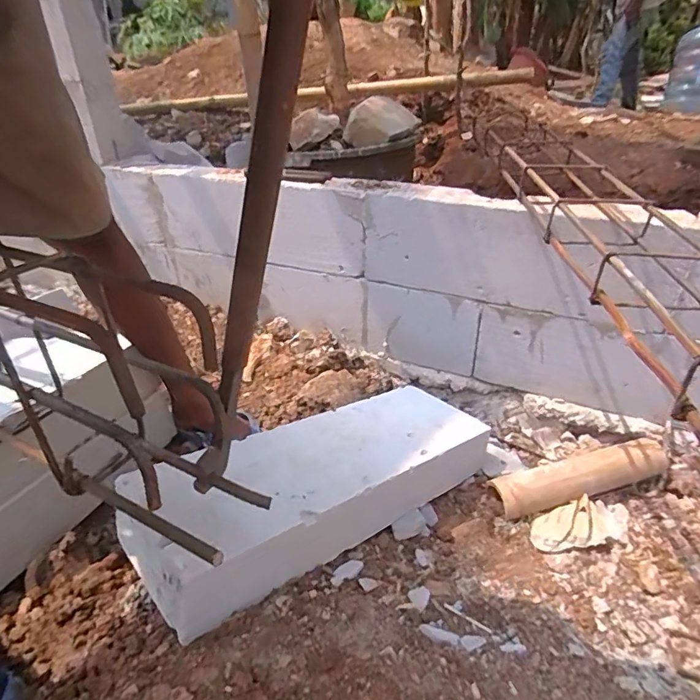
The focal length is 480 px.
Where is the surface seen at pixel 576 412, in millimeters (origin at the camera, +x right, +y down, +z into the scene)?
(486, 135, 1026)

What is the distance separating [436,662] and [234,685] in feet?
0.702

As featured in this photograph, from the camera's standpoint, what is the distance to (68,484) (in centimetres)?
51.0

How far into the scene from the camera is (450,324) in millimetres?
1066

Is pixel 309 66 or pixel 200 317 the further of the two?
pixel 309 66

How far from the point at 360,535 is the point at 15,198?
59.7 cm

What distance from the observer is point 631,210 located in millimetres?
808

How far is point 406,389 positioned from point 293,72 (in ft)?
2.455

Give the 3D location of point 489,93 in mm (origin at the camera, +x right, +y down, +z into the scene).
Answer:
(628, -1156, 2155)

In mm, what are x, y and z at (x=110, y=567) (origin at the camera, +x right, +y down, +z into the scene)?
(-324, 295, 647)

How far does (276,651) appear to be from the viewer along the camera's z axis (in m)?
0.496

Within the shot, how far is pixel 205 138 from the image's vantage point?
197.8 cm

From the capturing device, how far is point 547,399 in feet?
3.425

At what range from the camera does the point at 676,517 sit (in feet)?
2.810

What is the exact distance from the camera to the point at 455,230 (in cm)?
93.8

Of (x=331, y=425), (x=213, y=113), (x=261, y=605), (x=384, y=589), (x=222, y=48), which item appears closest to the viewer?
(x=261, y=605)

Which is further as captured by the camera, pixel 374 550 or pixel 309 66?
pixel 309 66

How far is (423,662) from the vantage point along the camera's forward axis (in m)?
0.513

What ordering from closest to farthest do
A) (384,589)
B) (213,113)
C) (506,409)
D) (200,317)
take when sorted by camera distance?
1. (200,317)
2. (384,589)
3. (506,409)
4. (213,113)

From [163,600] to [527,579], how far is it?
51.9 centimetres

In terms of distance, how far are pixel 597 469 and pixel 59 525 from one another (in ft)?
2.878

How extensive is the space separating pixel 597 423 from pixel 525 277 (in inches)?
14.01

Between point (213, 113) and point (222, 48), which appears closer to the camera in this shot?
point (213, 113)
